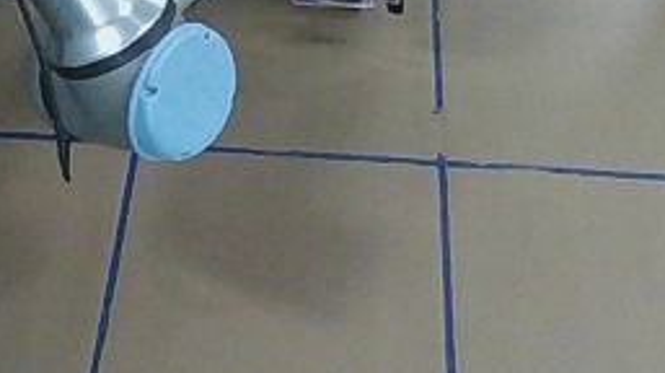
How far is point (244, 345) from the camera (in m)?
1.089
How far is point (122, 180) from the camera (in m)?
1.221
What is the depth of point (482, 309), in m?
1.112
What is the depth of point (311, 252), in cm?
115.9
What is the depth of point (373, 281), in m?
1.139
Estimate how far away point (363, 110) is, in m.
1.285
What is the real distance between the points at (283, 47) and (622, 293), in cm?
55.5
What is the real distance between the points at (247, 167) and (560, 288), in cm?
41.2
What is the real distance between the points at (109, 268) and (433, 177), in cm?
42.3
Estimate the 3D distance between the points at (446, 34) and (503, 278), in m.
0.395
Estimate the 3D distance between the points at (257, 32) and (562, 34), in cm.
43.6
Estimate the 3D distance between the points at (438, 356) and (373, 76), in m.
0.418
